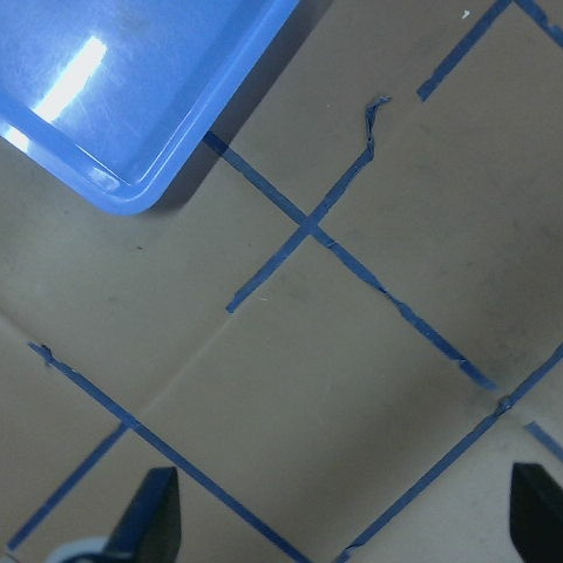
**How far are the pincers' tips from the blue tray at pixel (x=107, y=90), in cm?**
38.9 cm

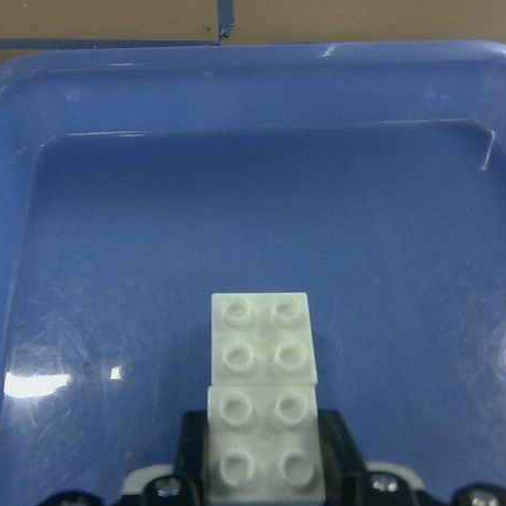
**How far are the pincers' tips from the blue tray at pixel (x=388, y=180), in cm?**
13.2 cm

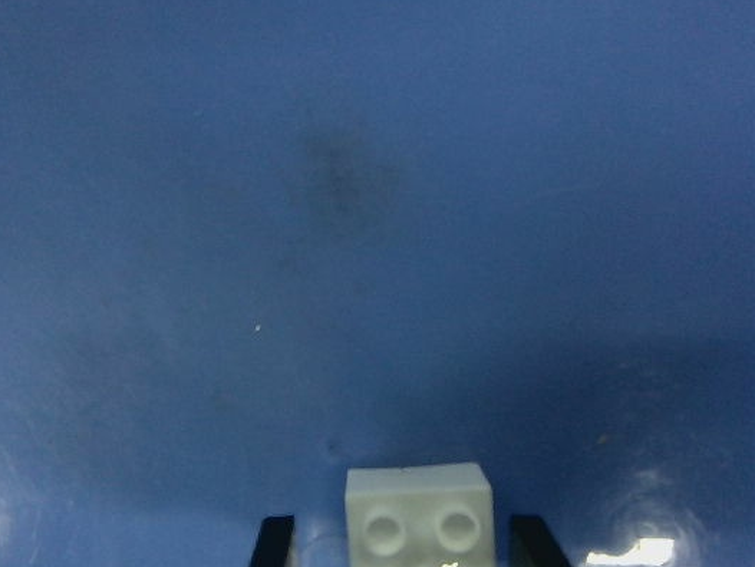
**How far are the pincers' tips from the blue tray at pixel (x=256, y=233), in cm?**
8.7 cm

